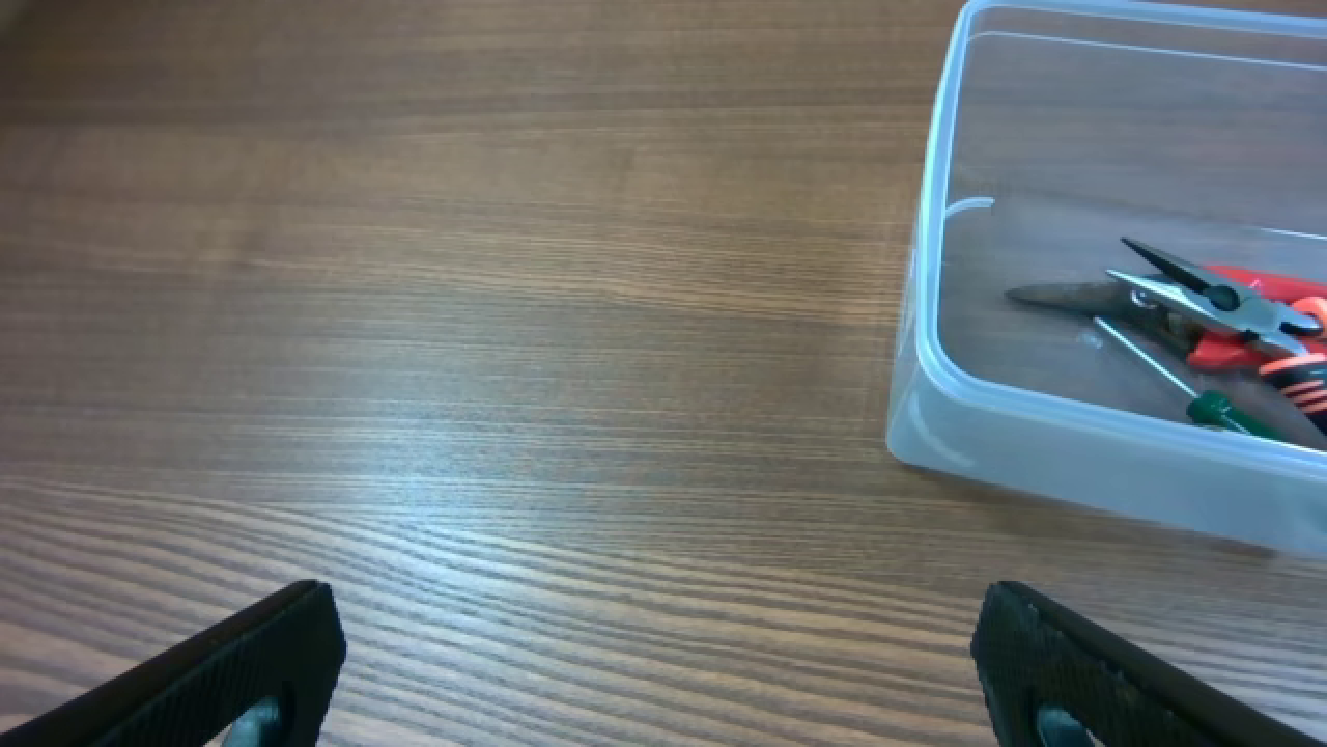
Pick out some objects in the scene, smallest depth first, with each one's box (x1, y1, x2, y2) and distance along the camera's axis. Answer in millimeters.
- green screwdriver: [1093, 317, 1283, 440]; 286 mm
- clear plastic bin: [887, 0, 1327, 552]; 327 mm

